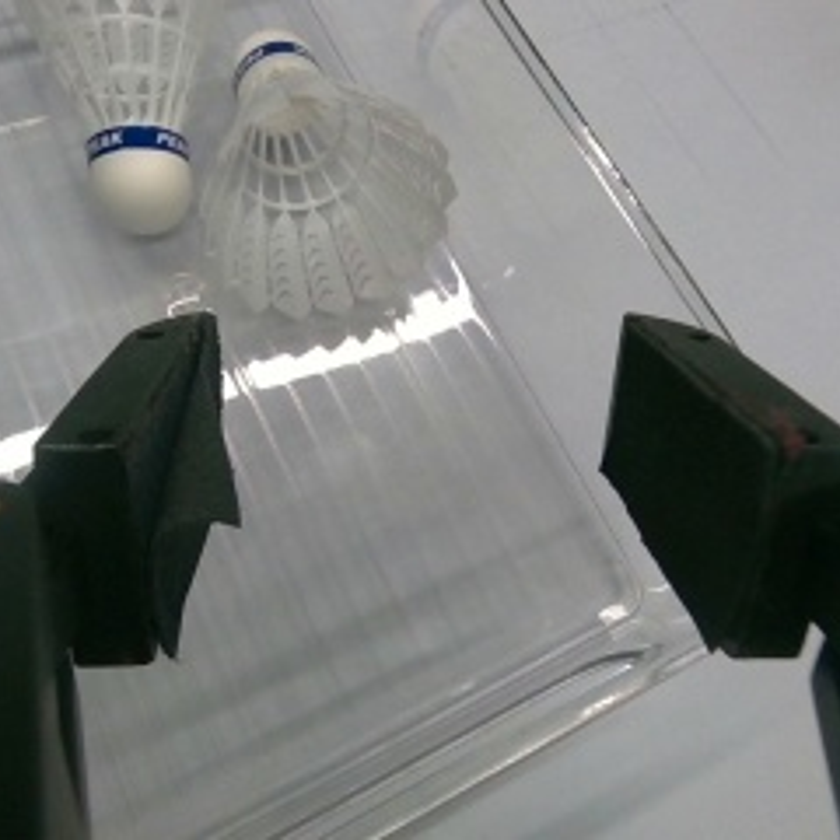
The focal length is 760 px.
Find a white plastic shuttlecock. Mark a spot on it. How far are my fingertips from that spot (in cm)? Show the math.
Where the fingertips would meet: at (412, 388), depth ≈ 10.8 cm
White plastic shuttlecock: at (330, 194), depth ≈ 21.4 cm
Ahead = object depth − fingertip depth = 21.4 − 10.8 = 10.6 cm
Right of the fingertips ≈ -1.8 cm
Down from the fingertips ≈ -5.9 cm
Total distance = √(ahead² + right² + down²) = √(10.6² + (-1.8)² + (-5.9)²) = 12.3 cm
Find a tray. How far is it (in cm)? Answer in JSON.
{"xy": [432, 607], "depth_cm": 18.8}
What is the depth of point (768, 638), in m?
0.085
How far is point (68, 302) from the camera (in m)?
0.203
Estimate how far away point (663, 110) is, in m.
0.258
